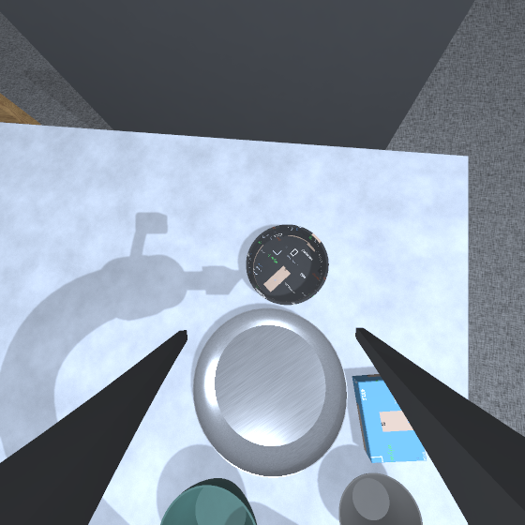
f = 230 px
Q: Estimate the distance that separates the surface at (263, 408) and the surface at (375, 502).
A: approx. 0.155m
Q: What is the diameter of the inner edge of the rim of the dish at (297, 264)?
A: approx. 0.101m
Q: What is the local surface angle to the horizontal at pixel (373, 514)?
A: approx. 0°
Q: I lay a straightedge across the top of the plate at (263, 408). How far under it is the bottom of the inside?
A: approx. 0.018m
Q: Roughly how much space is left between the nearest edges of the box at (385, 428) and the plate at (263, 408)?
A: approx. 0.011m
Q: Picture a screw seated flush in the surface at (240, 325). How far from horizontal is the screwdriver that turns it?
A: approx. 62°
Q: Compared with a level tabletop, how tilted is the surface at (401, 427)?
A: approx. 0°
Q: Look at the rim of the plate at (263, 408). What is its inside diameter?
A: approx. 0.189m
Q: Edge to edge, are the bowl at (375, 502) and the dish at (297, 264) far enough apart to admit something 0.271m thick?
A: no
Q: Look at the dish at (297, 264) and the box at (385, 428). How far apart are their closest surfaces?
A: approx. 0.109m
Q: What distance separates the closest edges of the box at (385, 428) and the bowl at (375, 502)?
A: approx. 0.008m
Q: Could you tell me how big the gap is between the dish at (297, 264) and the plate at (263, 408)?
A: approx. 0.007m
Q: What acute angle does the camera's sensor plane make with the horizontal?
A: approx. 13°
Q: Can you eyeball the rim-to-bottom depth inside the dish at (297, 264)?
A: approx. 0.031m
